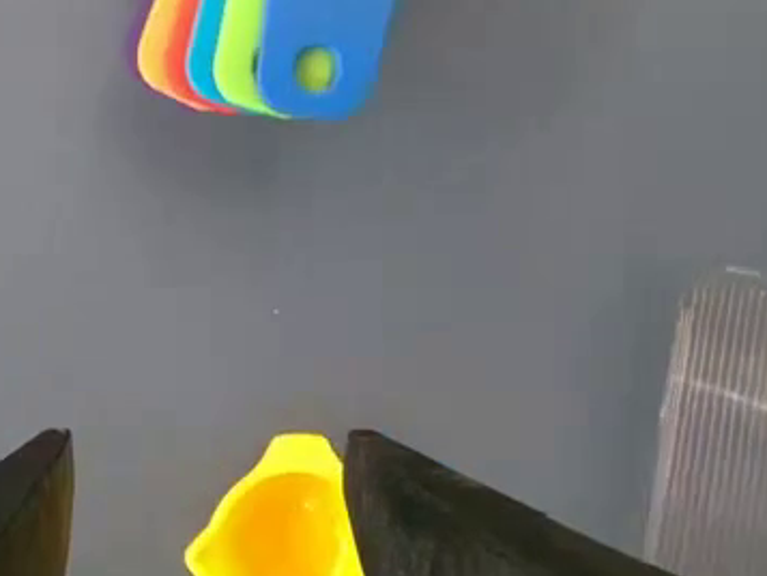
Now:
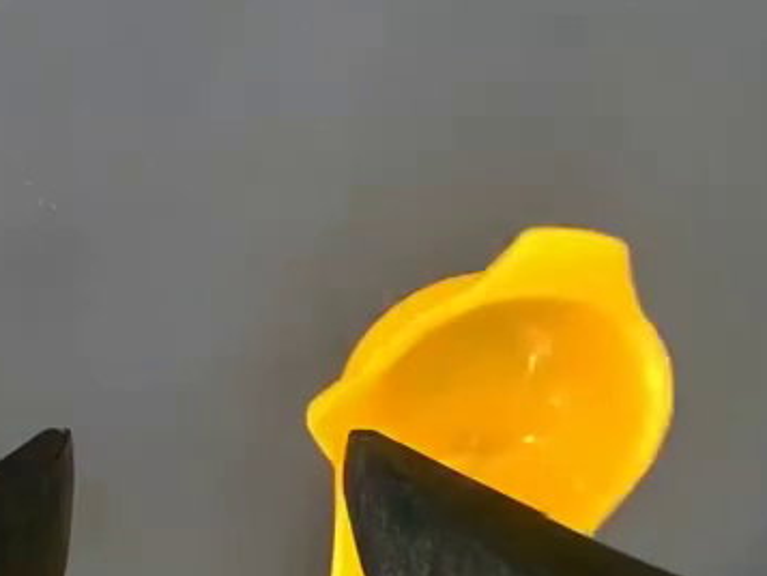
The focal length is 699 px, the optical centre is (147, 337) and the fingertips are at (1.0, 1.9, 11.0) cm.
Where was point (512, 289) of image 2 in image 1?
[278, 468]
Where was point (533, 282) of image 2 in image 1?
[288, 463]
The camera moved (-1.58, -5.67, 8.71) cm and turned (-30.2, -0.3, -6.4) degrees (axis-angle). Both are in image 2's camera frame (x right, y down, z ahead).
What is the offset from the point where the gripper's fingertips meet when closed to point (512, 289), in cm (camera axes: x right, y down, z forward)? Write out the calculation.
Same point in image 1: (278, 468)
Lens distortion: small
Without the rotation = (278, 468) rotated by (30.2, 0.3, 6.4) degrees = (292, 104)
Shift in x = 292 - 512 = -220 px
Pixels from centre = 292 - 147 = 145 px
Depth = (focal length * move right - pixels from centre * move ahead) / shift = (699 * (-1.58) - 145 * 8.71) / (-220) = (-1104.42 - 1262.95) / (-220) = -2367.37 / (-220) = 10.8 cm
Right of the camera = (x - centre x) * depth / focal length = (512 - 147) * 10.8 / 699 = 5.6 cm
Down from the camera = (y - centre y) * depth / focal length = (289 - 337) * 10.8 / 699 = -0.7 cm
Offset = (right, down, depth) - fingertips = (5.6, -0.7, 10.8) - (1.0, 1.9, 11.0) = (4.6, -2.6, -0.2) cm
If I closed now, would that point be between the fingertips? no
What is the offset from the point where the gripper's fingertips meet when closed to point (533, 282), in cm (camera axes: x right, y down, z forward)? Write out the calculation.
Same point in image 1: (288, 463)
Lens distortion: small
Without the rotation = (288, 463) rotated by (30.2, 0.3, 6.4) degrees = (304, 100)
Shift in x = 304 - 533 = -229 px
Pixels from centre = 304 - 147 = 157 px
Depth = (focal length * move right - pixels from centre * move ahead) / shift = (699 * (-1.58) - 157 * 8.71) / (-229) = (-1104.42 - 1367.47) / (-229) = -2471.89 / (-229) = 10.8 cm
Right of the camera = (x - centre x) * depth / focal length = (533 - 147) * 10.8 / 699 = 6.0 cm
Down from the camera = (y - centre y) * depth / focal length = (282 - 337) * 10.8 / 699 = -0.8 cm
Offset = (right, down, depth) - fingertips = (6.0, -0.8, 10.8) - (1.0, 1.9, 11.0) = (5.0, -2.7, -0.2) cm
If I closed now, would that point be between the fingertips? no
